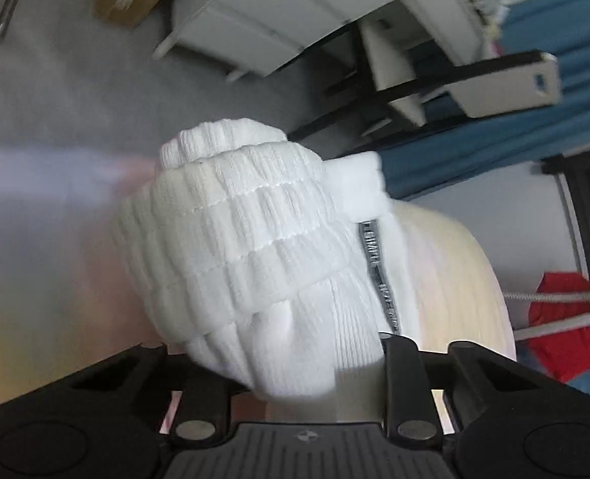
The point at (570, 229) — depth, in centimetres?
144.1 centimetres

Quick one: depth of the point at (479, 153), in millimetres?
1658 millimetres

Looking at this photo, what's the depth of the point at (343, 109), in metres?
1.243 metres

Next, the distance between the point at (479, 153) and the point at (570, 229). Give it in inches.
23.2 inches

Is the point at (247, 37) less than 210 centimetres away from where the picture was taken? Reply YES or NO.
YES

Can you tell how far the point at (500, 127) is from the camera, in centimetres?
158.3 centimetres

